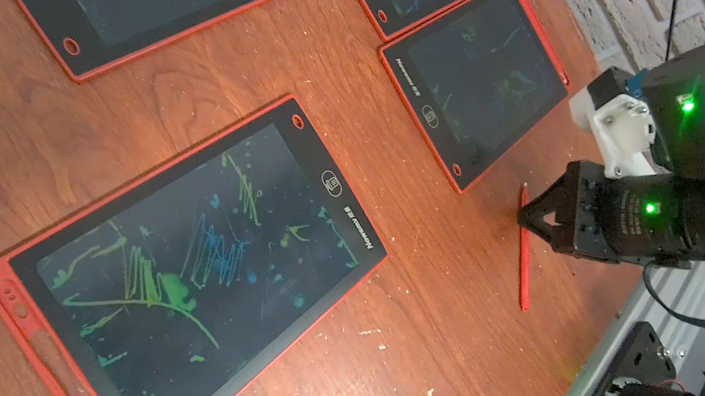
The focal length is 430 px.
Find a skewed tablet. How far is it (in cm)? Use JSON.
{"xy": [478, 76], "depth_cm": 42.4}
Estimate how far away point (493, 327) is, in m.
0.38
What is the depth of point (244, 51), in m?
0.33
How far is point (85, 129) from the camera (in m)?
0.27
